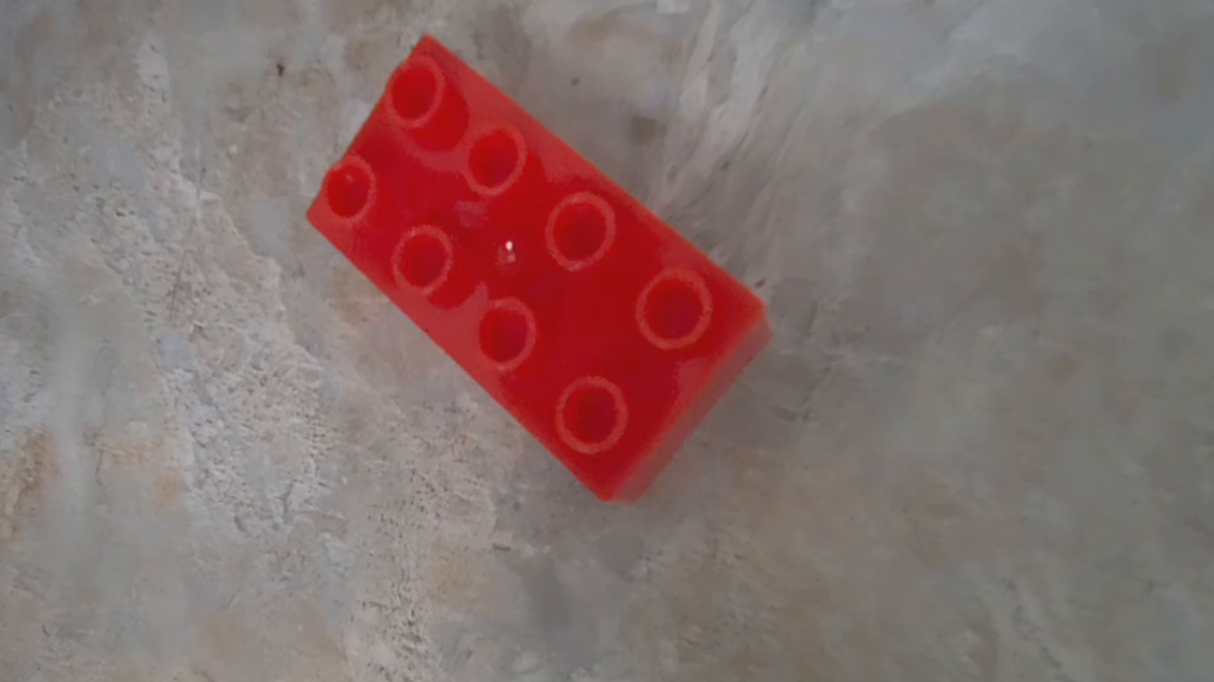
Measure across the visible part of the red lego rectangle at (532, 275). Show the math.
Physical size ≈ 6.5 cm
Opposite edges: (358, 133), (703, 416)
Size in pixels = √((703 - 358)² + (416 - 133)²) = 446 px
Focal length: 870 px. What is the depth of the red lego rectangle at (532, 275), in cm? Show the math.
Distance = focal length · physical size / size in pixels = 870 · 6.5 / 446 = 12.7 cm
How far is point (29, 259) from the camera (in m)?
0.184
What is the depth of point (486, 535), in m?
0.144
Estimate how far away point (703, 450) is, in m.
0.132
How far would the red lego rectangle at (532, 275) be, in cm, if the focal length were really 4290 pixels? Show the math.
Distance = focal length · physical size / size in pixels = 4290 · 6.5 / 446 = 62.5 cm
